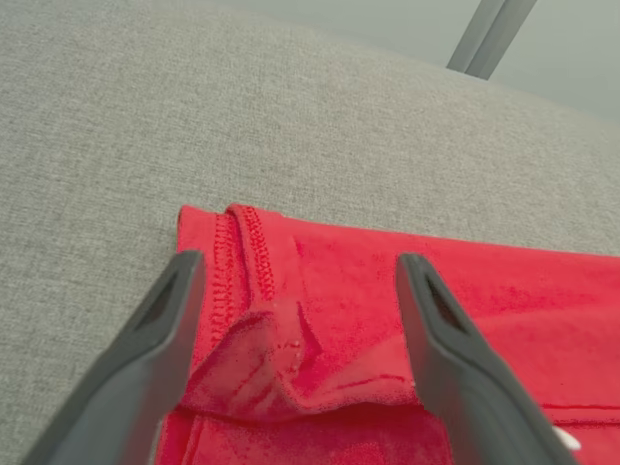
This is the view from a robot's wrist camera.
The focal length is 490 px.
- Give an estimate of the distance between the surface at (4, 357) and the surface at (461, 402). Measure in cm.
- 12.4cm.
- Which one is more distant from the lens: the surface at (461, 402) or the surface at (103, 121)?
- The surface at (103, 121).
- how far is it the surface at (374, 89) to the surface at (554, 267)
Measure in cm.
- 15.7cm.
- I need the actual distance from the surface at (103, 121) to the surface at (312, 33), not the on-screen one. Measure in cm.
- 20.6cm.
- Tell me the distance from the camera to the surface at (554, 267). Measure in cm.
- 21.7cm.
